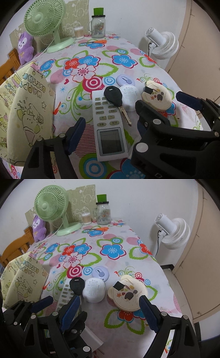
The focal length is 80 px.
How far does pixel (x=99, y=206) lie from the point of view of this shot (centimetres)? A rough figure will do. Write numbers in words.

Thirty-four centimetres.

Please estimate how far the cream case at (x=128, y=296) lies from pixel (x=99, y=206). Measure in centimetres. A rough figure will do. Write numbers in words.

Forty-five centimetres.

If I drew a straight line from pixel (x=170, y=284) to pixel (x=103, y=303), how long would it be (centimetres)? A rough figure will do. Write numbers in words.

One hundred eighteen centimetres.

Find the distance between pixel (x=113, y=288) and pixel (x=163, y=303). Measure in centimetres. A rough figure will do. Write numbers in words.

Twelve centimetres.

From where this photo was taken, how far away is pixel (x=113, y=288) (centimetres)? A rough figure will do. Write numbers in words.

Seventeen centimetres.

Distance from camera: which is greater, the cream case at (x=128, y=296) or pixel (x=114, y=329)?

The cream case at (x=128, y=296).

